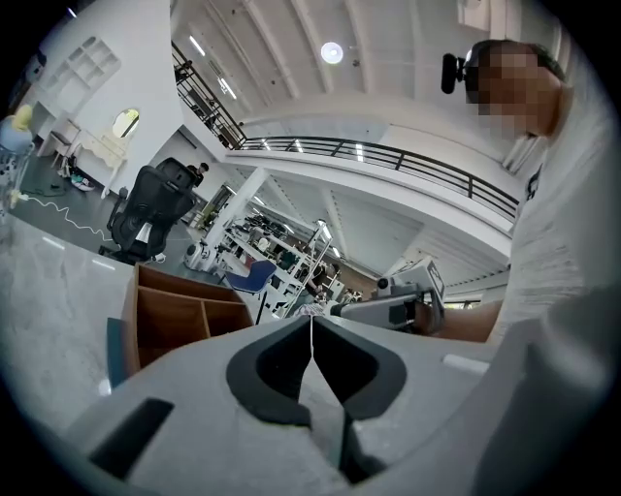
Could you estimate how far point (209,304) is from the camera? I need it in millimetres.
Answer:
Maybe 203 millimetres.
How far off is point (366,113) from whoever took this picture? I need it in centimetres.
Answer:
It's about 303.9 centimetres away.
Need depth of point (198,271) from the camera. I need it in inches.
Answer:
Somewhere near 83.0 inches.
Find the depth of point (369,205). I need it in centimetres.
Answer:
Roughly 279.8 centimetres.
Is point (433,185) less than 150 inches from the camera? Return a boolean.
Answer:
True
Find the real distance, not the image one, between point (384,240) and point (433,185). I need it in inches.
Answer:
~84.0 inches
